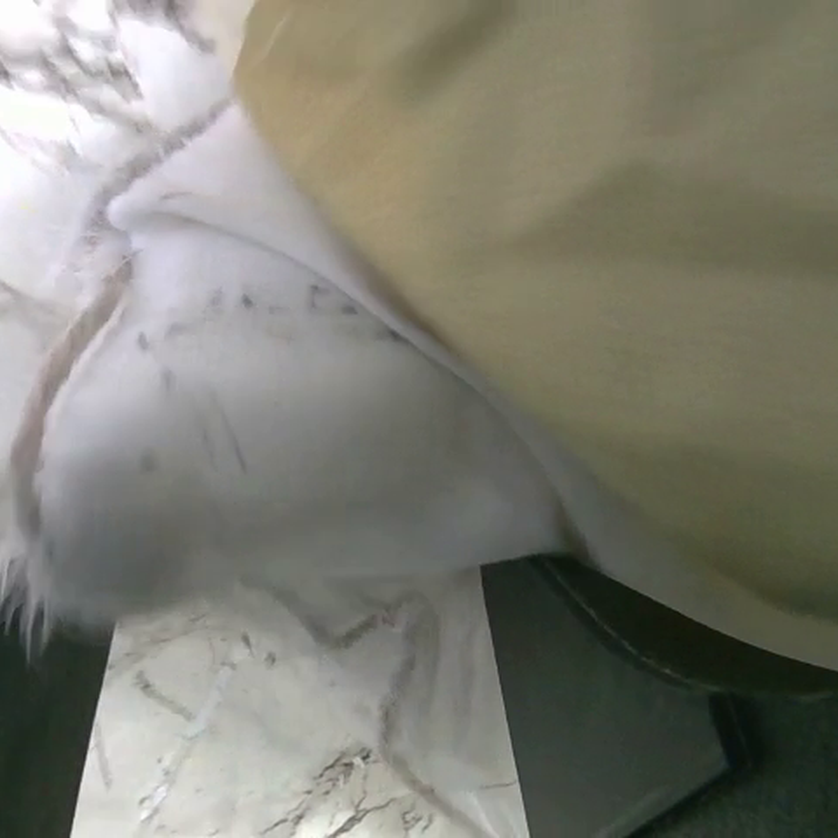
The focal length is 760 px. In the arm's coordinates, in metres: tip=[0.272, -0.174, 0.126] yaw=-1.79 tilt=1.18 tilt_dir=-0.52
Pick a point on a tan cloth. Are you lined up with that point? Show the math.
Tan cloth: at (638, 184)
Where the gripper would land if lowered vertically: (302, 523)
Error right in the picture ≈ 0.006 m
Error up in the picture ≈ 0.043 m
Picture right, in the arm's axes = (cos(yaw), sin(yaw)) = (cos(-1.79), sin(-1.79)) = (-0.217, -0.976)
Picture up, in the arm's axes = (-sin(yaw), cos(yaw)) = (0.976, -0.217)
Move = error right * picture right + error up * picture up = 0.006 * (-0.217, -0.976) + 0.043 * (0.976, -0.217) = (0.041, -0.015) m
Goal = tip + move = (0.272, -0.174) + (0.041, -0.015) = (0.313, -0.189) m
Length of the move = sqrt(0.041^2 + (-0.015)^2) = 0.044 m
Lined up (within 0.02 m)? 0.044 >= 0.02, so no
